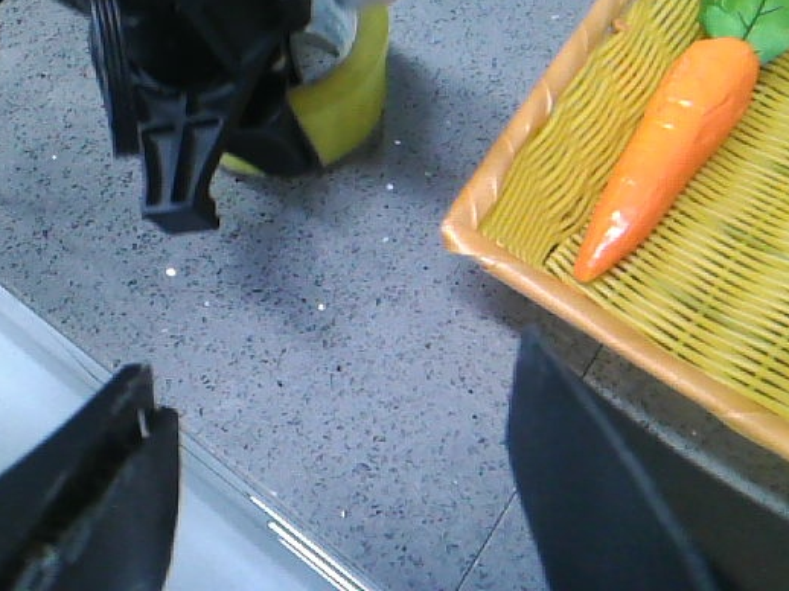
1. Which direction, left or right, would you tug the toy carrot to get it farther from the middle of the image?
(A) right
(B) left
A
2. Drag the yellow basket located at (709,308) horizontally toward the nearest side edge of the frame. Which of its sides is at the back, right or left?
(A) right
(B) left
B
